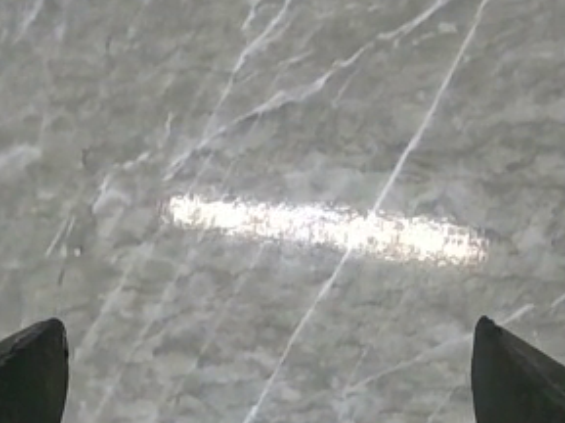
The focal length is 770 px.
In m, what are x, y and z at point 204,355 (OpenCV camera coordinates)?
(-0.039, 0.073, 0.386)

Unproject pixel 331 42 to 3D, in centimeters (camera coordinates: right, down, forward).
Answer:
(2.4, -8.4, 38.6)

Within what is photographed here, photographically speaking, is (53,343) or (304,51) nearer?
(53,343)

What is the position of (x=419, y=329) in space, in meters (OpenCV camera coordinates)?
(0.061, 0.053, 0.341)

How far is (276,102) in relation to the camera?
0.394m

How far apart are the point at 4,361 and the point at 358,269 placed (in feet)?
0.828

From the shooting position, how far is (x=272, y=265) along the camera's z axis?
0.378 m

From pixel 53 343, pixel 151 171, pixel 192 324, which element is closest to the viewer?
pixel 53 343

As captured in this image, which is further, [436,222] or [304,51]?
[304,51]

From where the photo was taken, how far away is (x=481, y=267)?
33.4 centimetres

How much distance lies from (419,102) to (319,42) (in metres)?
0.063

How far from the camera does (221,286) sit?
1.273ft

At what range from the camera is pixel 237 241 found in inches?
15.31

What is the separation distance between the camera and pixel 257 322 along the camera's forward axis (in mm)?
376

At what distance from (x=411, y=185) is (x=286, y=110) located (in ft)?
0.255

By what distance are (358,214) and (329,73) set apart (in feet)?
0.241

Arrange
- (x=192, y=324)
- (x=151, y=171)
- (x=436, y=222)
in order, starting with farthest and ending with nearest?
1. (x=151, y=171)
2. (x=192, y=324)
3. (x=436, y=222)

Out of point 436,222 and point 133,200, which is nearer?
point 436,222

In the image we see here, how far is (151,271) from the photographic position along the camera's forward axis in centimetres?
40.9

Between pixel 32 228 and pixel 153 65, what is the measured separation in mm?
118

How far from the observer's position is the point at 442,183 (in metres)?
0.349

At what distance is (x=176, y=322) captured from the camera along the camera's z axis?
39.6cm

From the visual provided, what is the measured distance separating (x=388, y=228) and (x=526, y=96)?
0.277 feet
